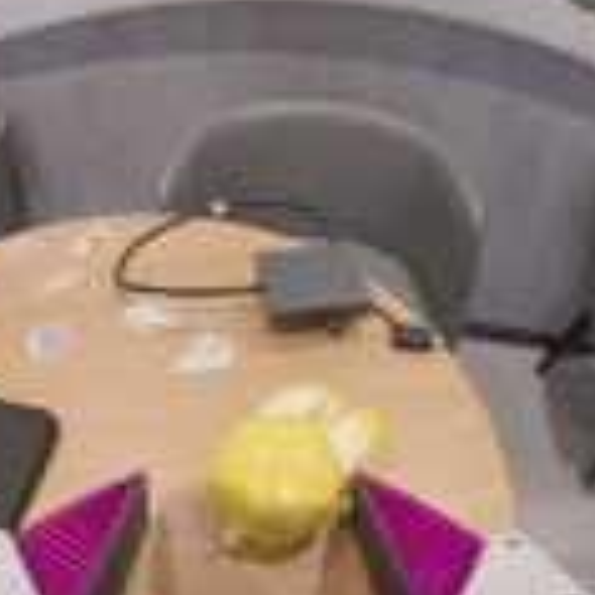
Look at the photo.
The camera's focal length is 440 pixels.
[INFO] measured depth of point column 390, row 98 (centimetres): 111.5
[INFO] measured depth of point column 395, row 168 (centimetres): 97.1
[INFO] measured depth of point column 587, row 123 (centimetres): 101.5
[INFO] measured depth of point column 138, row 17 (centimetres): 103.4
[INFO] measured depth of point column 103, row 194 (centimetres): 143.0
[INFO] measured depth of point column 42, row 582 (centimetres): 7.6
